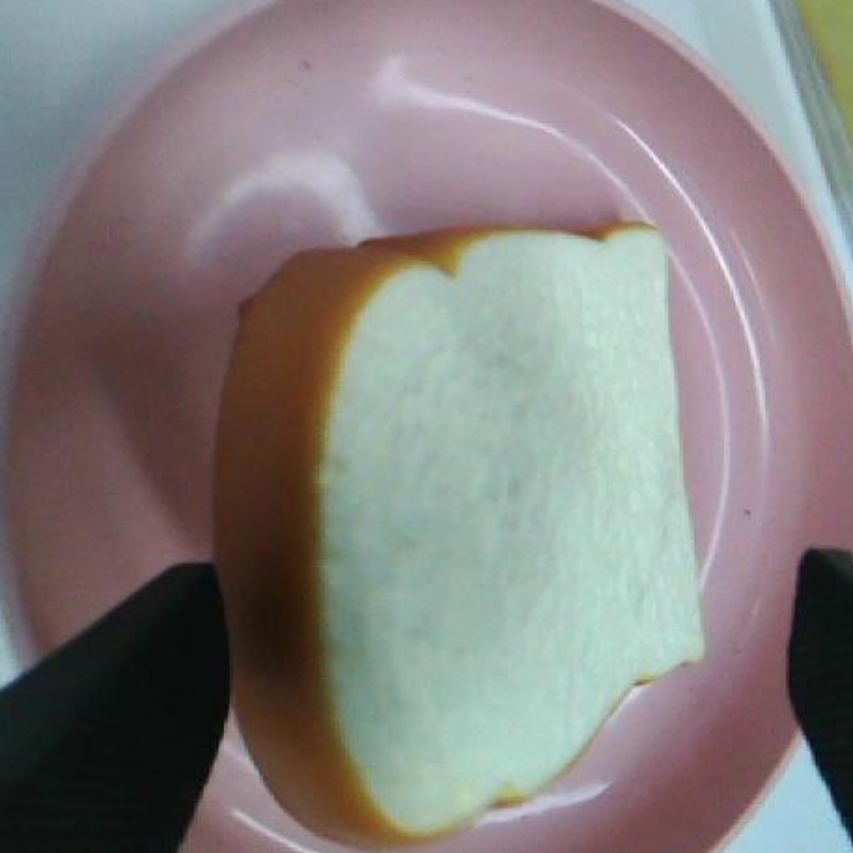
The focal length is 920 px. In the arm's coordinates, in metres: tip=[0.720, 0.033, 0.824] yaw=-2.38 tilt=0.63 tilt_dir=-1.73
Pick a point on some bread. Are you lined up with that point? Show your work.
Bread: pixel (484, 489)
Spot straight below the gripper: (301, 530)
Offset right in the picture ≈ 0.013 m
Offset up in the picture ≈ 0.014 m
Picture right, in the arm's axes = (cos(yaw), sin(yaw)) = (cos(-2.38), sin(-2.38)) = (-0.724, -0.690)
Picture up, in the arm's axes = (-sin(yaw), cos(yaw)) = (0.690, -0.724)
Move = offset right · picture right + offset up · picture up = 0.013 · (-0.724, -0.690) + 0.014 · (0.690, -0.724) = (0.000, -0.019) m
Target = tip + move = (0.720, 0.033) + (0.000, -0.019) = (0.720, 0.014) m
Length of the move = √(0.000² + (-0.019)²) = 0.019 m
Lined up (within 0.02 m)? 0.019 < 0.02, so yes
